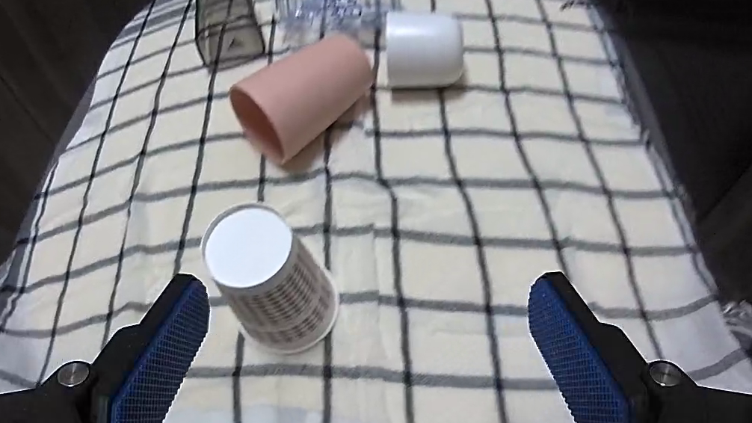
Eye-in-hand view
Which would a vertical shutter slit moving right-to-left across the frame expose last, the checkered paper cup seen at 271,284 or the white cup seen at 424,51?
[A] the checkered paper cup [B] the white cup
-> [A]
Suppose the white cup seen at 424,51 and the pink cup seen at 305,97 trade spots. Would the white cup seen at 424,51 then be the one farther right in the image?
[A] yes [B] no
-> [B]
